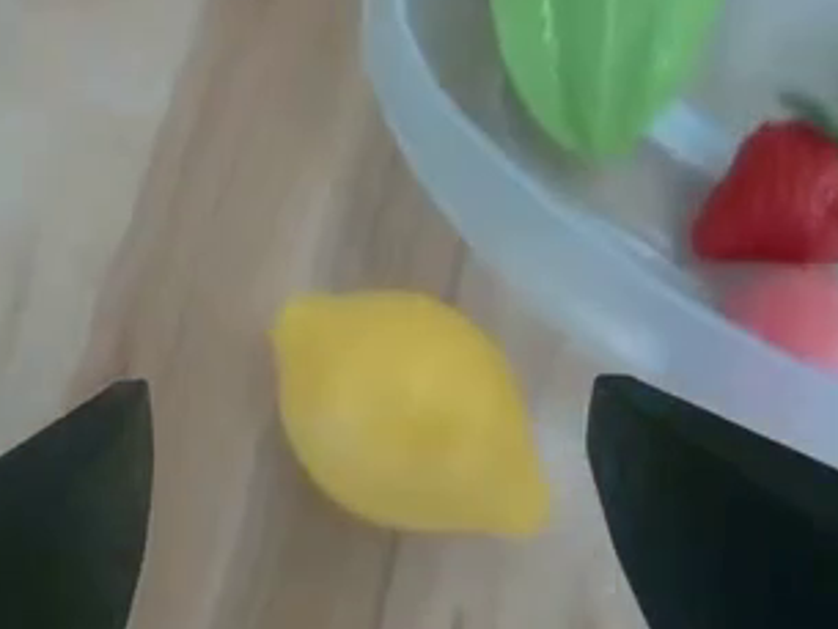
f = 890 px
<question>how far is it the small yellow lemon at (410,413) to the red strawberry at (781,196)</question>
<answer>0.088 meters</answer>
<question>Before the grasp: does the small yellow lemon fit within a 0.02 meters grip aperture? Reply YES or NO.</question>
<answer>NO</answer>
